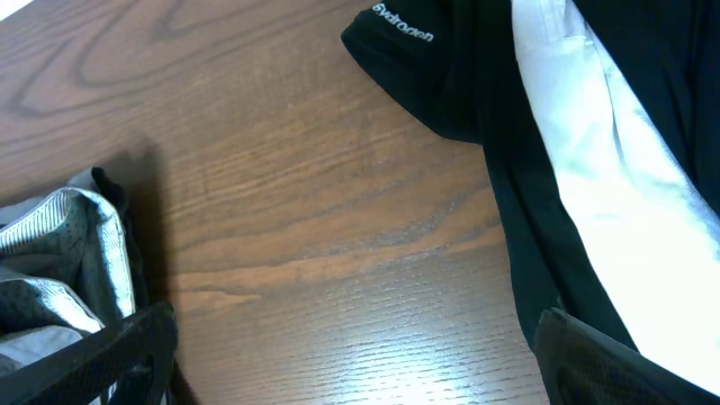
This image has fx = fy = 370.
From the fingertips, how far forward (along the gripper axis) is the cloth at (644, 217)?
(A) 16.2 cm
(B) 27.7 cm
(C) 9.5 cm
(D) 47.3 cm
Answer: (C)
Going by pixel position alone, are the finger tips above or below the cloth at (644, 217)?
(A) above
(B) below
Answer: (B)
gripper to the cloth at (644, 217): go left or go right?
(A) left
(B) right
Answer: (B)
